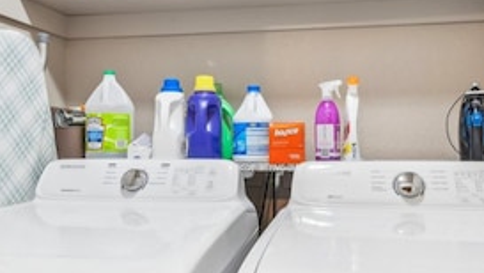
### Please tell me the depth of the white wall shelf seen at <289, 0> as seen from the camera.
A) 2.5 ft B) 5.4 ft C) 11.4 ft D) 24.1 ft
B

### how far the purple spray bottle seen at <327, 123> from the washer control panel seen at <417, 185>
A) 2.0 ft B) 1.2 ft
B

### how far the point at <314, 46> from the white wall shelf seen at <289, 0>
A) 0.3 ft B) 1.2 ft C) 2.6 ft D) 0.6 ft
D

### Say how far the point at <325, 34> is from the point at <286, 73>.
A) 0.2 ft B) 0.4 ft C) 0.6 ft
C

